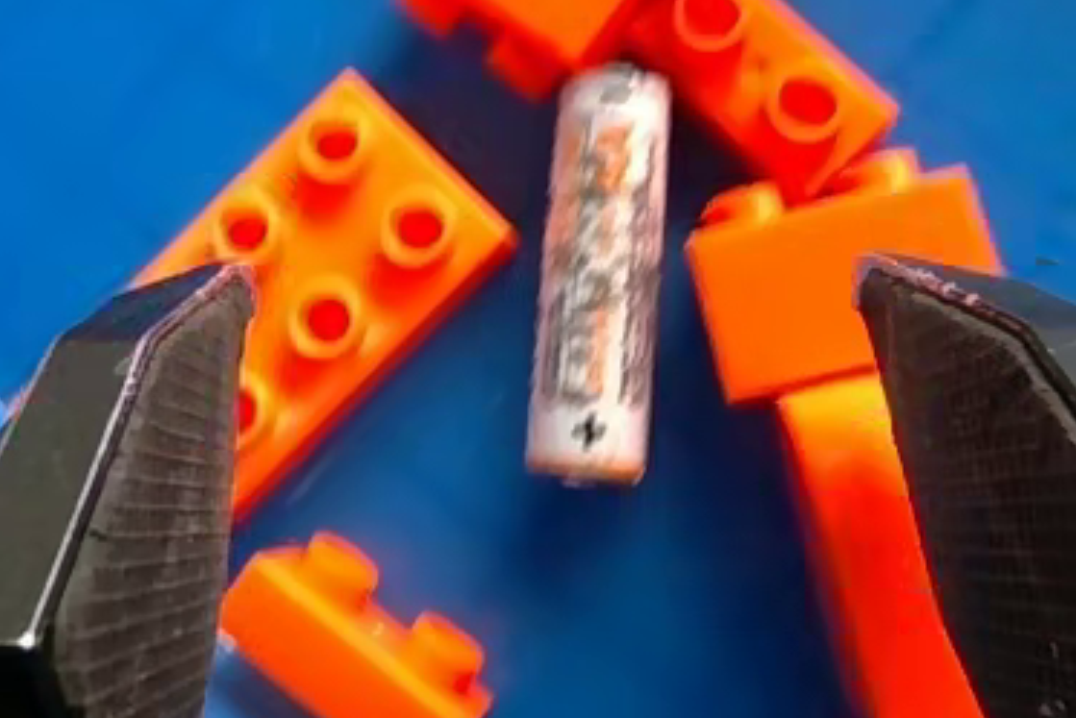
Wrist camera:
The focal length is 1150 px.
If you stood beside the camera facing the same way as the lens, which side is the single-stud orange cube @ column 362, row 235 on, right or left? Answer: left
Imagine looking back at the camera from the far side of the scene. Would the battery @ column 601, row 260 be on your right or left compared to the single-stud orange cube @ column 362, row 235? Answer: left
